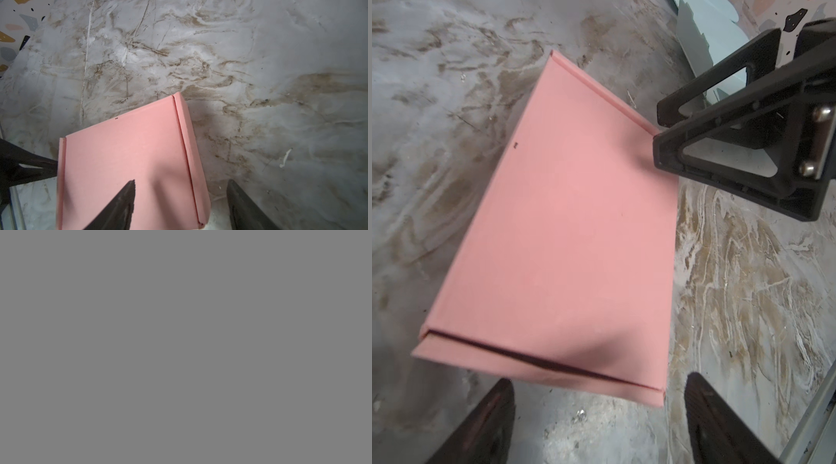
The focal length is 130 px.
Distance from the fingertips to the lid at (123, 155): 62 millimetres.
